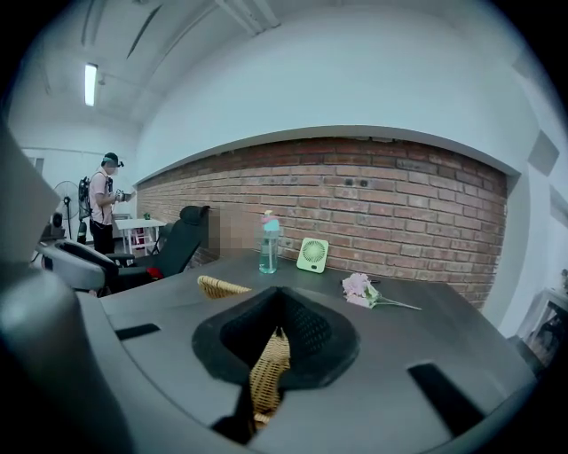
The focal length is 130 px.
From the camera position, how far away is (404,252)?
0.516m

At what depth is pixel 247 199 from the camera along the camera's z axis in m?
0.865

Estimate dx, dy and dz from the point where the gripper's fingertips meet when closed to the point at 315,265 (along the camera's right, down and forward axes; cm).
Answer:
(16.6, 14.8, 51.0)

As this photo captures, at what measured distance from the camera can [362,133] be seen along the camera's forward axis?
494mm

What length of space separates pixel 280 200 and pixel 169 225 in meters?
1.424

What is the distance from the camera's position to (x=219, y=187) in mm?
969

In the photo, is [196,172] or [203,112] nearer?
[203,112]

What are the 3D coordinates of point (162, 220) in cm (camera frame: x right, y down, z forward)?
(-167.2, -4.7, 151.2)

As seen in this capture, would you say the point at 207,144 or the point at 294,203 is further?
the point at 207,144

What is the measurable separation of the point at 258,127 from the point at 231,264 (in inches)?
29.23

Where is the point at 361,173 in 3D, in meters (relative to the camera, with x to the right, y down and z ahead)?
(0.389, -0.248, 0.579)

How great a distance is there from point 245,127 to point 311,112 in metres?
0.386

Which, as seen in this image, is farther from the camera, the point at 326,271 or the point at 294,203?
the point at 294,203

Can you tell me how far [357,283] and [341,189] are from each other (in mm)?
443

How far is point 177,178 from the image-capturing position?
1274 mm

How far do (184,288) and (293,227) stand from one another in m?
0.581

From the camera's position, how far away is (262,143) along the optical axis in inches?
28.78

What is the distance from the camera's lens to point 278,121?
1.939 feet

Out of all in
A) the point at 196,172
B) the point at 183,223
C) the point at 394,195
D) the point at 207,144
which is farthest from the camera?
the point at 196,172

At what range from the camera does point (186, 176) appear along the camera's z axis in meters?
1.175

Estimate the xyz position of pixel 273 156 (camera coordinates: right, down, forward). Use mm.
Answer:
(-51, -409, 763)

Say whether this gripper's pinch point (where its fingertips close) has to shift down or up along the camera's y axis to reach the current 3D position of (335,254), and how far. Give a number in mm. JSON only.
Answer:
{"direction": "down", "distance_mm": 105}

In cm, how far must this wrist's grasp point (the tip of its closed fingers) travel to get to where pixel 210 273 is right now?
51.9

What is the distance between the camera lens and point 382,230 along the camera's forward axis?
558 millimetres

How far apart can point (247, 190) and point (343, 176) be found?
59.4 cm

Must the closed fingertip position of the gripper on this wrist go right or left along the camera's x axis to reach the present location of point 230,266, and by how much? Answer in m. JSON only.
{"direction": "left", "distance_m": 0.239}

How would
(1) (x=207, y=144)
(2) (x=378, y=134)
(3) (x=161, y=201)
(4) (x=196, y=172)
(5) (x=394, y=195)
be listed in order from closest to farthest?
(2) (x=378, y=134)
(5) (x=394, y=195)
(1) (x=207, y=144)
(4) (x=196, y=172)
(3) (x=161, y=201)
